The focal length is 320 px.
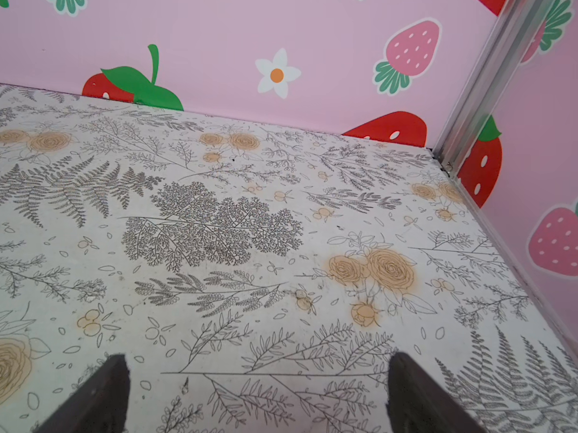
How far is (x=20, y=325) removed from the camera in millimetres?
188

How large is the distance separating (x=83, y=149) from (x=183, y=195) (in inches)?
5.06

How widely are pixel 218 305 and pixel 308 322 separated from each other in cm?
6.4

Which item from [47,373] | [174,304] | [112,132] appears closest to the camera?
[47,373]

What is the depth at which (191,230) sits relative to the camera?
0.27m

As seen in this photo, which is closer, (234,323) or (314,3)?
(234,323)

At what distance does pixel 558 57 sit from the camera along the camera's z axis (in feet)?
1.17

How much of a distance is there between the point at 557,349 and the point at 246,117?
0.40 meters

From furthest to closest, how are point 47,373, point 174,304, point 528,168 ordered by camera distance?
point 528,168
point 174,304
point 47,373

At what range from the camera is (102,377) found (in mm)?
81

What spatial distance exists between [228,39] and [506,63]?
1.154 feet

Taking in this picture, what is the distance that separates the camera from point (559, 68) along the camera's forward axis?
0.36m

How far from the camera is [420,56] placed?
1.417 ft

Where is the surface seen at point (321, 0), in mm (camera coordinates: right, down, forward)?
(39, -252, 385)

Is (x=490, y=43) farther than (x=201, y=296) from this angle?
Yes

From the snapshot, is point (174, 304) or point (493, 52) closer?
point (174, 304)

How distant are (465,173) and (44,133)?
546 millimetres

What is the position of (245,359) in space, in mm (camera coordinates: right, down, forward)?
(-28, 82, 205)

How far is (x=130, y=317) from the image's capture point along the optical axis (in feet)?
0.68

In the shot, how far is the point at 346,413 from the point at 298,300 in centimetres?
7.2

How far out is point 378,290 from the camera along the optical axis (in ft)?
0.88

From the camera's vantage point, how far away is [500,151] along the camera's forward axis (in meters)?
0.42

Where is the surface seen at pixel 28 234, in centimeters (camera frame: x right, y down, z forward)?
(-20.3, 1.3, 23.3)
